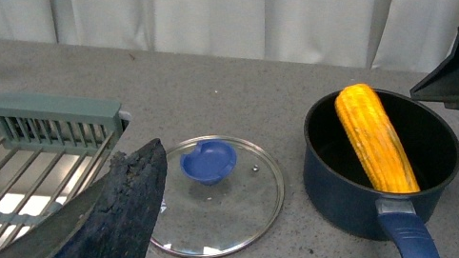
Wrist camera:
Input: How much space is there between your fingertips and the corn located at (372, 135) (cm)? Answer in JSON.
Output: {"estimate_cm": 30.7}
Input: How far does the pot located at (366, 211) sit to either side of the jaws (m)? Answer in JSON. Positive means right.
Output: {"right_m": 0.068}
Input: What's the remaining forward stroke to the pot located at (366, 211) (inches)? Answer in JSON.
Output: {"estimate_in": 7.1}
